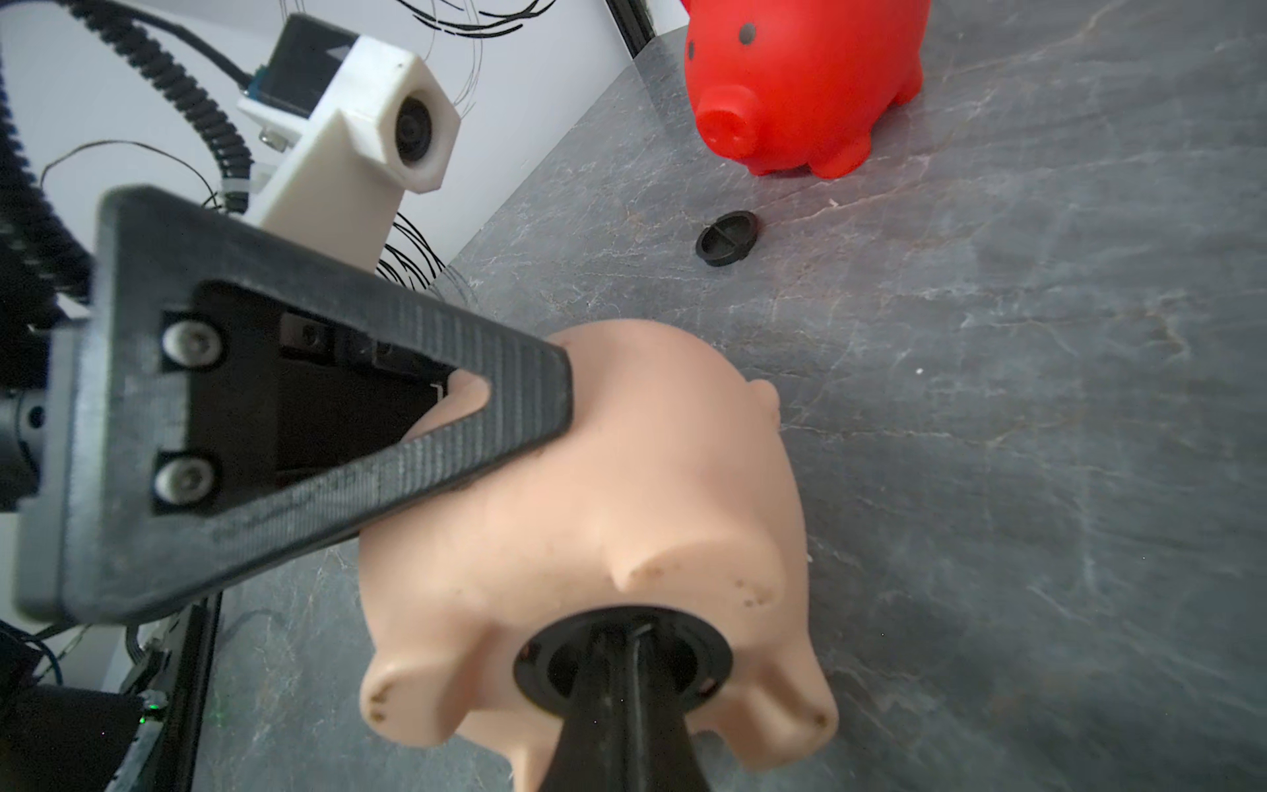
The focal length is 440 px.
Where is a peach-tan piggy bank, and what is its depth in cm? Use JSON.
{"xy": [653, 509], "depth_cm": 7.5}
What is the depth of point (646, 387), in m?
0.09
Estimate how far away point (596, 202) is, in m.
0.38
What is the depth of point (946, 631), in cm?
11.3
